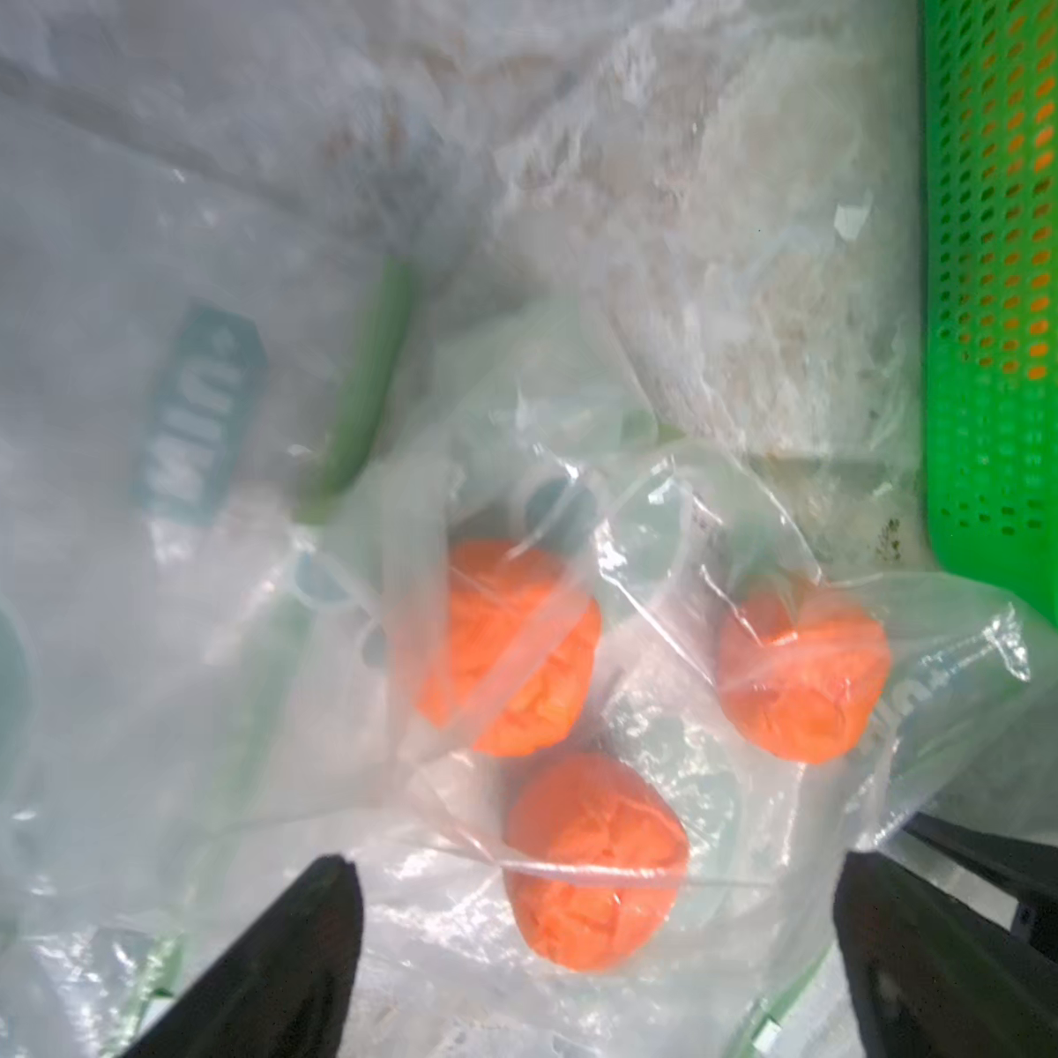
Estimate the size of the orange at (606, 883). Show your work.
Physical size ≈ 6.7 cm
Endpoints: (519, 796), (655, 932)
Size in pixels = √((655 − 519)² + (932 − 796)²) = 192 px
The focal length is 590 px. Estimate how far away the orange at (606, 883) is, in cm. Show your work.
Depth = focal length × physical size ÷ size in pixels = 590 × 6.7 ÷ 192 = 20.6 cm
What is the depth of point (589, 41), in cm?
22.0
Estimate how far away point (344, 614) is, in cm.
21.2
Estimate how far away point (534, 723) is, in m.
0.208
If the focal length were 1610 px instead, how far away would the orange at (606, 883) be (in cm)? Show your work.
Depth = focal length × physical size ÷ size in pixels = 1610 × 6.7 ÷ 192 = 56.2 cm
